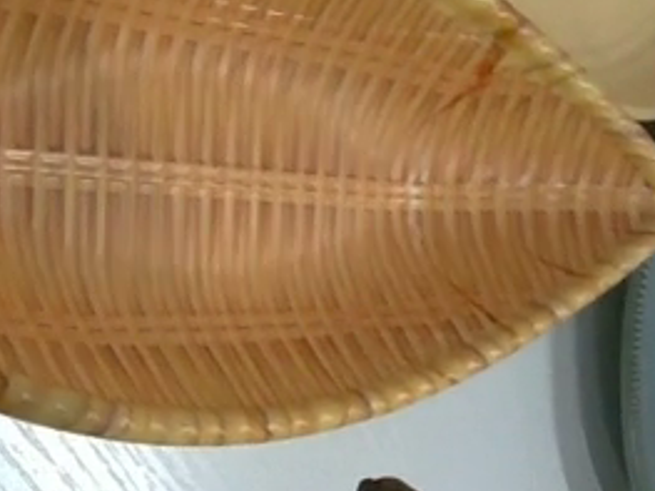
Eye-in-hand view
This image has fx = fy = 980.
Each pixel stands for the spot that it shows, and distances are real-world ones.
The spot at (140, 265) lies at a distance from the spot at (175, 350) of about 0.018 metres.
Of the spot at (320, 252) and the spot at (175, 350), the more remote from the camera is the spot at (320, 252).
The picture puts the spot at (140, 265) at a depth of 0.192 metres.
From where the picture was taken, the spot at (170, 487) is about 0.214 metres away.
